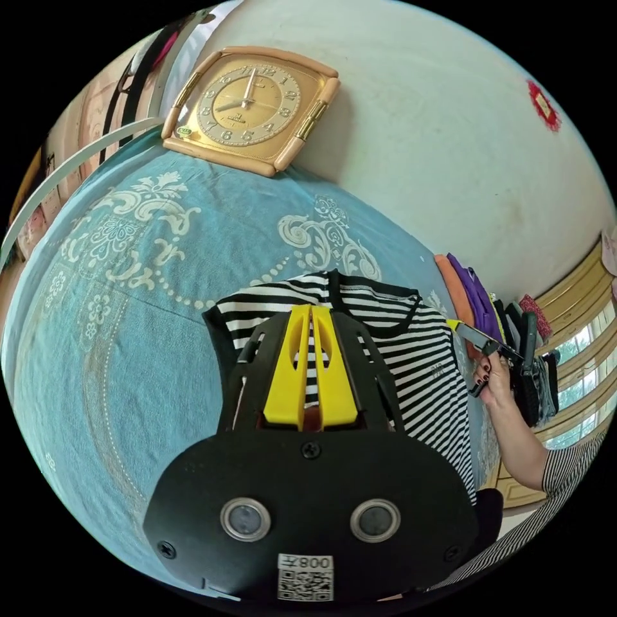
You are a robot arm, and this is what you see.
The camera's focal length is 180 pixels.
[request] Check whether the spot at pixel (177, 278) lies at a greater depth than the spot at pixel (204, 220). True or false?
[reply] false
[request] Could you estimate how far the spot at pixel (452, 385) is from the camera? Report lengths in cm. Number only.
[reply] 30.9
[request] nearer the camera? the spot at pixel (448, 358) or the spot at pixel (268, 364)
[reply] spot at pixel (268, 364)
[request] The spot at pixel (263, 392) and the spot at pixel (370, 232): which one is nearer to the camera?
[reply] spot at pixel (263, 392)
[request] In three-dimensional space, how far apart are the spot at pixel (268, 364) and the spot at pixel (177, 278)? Report lengths in cm. Number only.
[reply] 16.5
[request] Distance between the spot at pixel (448, 358) and the spot at pixel (370, 232) please
Report lengths in cm. Number only.
[reply] 35.6
[request] Work out how far the spot at pixel (204, 220) is from the spot at pixel (263, 392). Report lengths in cm. Number only.
[reply] 25.7
